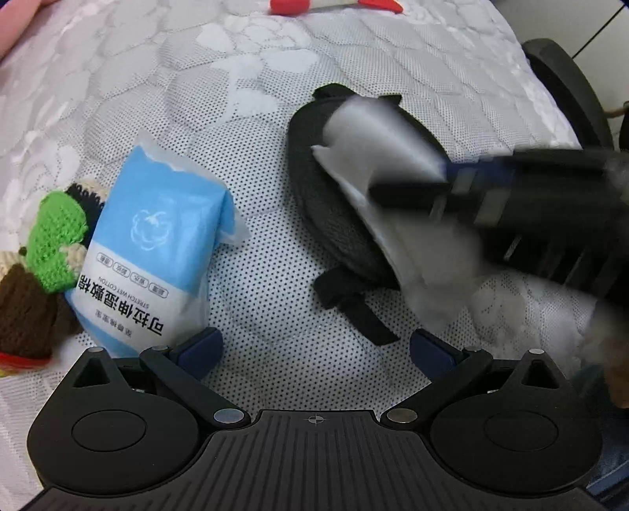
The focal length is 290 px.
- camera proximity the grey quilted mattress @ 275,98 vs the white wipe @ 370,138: white wipe
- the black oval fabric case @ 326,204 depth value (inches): 6
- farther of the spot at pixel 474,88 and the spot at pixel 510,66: spot at pixel 510,66
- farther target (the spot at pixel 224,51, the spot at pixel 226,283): spot at pixel 224,51
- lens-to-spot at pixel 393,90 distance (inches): 9
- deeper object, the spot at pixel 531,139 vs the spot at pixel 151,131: spot at pixel 531,139
